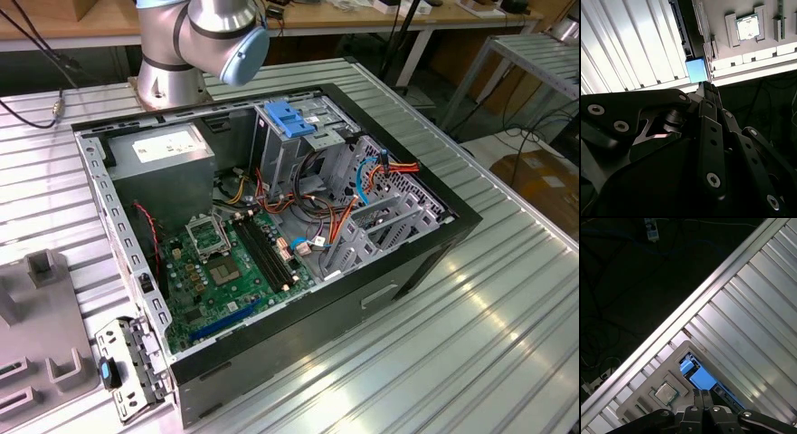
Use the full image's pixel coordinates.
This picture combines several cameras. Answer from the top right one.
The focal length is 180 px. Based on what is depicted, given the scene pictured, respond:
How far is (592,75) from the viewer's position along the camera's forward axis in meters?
0.393

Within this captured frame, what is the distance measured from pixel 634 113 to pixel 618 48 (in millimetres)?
317

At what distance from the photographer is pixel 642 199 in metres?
0.057

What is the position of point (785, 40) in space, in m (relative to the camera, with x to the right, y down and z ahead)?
(0.172, -0.120, 0.307)

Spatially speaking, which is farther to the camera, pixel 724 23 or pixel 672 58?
pixel 672 58

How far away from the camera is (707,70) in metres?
0.197

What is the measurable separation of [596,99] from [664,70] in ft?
0.984

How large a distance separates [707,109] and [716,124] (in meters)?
0.017

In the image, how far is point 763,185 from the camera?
0.233 feet

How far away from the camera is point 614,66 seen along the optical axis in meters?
0.377

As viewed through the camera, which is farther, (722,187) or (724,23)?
(724,23)

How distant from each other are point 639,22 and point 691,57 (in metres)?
0.190

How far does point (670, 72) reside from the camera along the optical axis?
372 millimetres

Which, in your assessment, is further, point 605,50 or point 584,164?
point 605,50

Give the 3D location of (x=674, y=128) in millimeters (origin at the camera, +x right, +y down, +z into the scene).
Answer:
(-9, 12, 111)

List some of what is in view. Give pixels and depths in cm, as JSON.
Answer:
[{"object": "grey tray", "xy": [750, 50], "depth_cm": 32.2}, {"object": "processor chip", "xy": [748, 27], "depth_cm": 29.2}, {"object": "disk", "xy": [687, 31], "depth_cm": 17.8}]

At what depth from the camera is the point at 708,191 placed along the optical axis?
0.060 meters

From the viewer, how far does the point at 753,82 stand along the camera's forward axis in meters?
1.243
